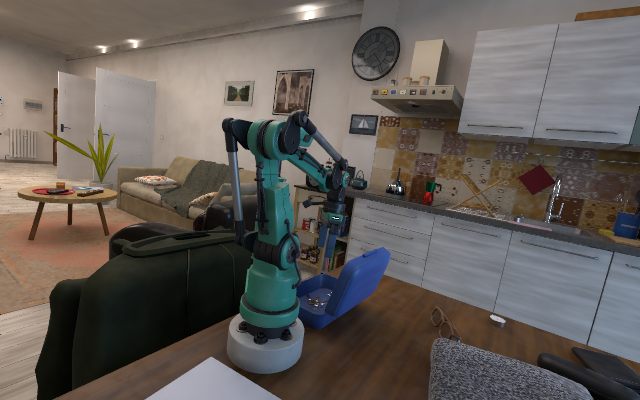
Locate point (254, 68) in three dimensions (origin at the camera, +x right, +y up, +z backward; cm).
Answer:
(-87.7, 176.0, -400.5)

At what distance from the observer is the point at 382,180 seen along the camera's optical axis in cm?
300.9

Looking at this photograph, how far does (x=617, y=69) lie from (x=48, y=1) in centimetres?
655.6

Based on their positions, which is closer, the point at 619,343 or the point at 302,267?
the point at 619,343

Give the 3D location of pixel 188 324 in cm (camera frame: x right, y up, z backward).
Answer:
(-31.7, -30.0, -72.1)

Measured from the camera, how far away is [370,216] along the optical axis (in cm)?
245.5

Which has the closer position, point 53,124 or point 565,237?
point 565,237

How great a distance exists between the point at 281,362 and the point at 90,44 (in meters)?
8.307

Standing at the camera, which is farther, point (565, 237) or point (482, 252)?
point (482, 252)

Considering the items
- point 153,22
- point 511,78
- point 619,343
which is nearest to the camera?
point 619,343

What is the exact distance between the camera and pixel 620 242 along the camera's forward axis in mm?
1662

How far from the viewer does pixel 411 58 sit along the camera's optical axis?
9.196ft

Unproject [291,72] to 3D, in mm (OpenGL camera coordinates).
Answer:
(-347, 1554, -3647)

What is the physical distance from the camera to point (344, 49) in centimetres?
325.1

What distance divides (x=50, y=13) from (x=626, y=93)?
7222 mm

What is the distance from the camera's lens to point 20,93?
7004mm

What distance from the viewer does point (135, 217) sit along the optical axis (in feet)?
13.210

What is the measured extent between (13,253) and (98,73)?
342.5 centimetres

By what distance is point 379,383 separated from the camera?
0.532m

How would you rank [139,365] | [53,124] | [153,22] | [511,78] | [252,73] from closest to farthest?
[139,365] → [511,78] → [252,73] → [153,22] → [53,124]

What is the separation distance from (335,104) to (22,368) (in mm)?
3107

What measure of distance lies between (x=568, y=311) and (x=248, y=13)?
4345 millimetres

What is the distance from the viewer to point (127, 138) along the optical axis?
5214 millimetres
